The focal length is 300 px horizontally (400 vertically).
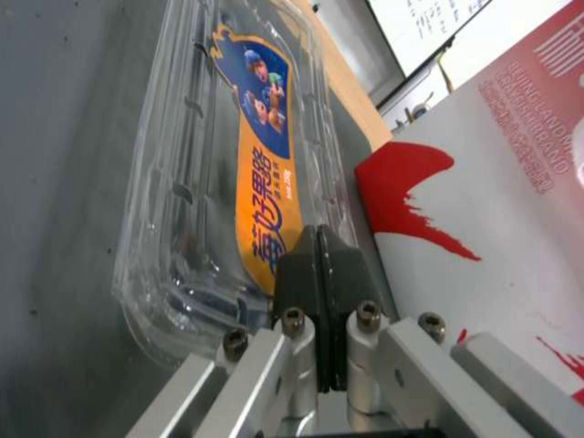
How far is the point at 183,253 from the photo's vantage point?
0.434 feet

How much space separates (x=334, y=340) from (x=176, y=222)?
0.265ft

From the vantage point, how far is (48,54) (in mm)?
110

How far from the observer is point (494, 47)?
274.2cm

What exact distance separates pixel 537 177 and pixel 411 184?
10.0 cm

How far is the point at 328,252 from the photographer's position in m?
0.126

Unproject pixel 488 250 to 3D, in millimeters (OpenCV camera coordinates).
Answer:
(163, 18, 245)

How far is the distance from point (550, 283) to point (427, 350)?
20.8cm

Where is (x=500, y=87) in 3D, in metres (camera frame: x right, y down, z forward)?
(0.190, -0.092, 0.268)

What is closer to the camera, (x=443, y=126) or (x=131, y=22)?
(x=131, y=22)

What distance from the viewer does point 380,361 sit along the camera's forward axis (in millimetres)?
89

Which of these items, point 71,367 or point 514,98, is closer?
point 71,367

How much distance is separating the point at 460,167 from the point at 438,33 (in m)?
2.862

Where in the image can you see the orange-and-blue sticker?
(267, 182)

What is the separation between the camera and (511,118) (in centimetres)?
25.4

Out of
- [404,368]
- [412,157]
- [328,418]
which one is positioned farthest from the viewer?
[412,157]

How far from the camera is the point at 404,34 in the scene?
101.19 inches

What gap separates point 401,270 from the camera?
0.984 ft
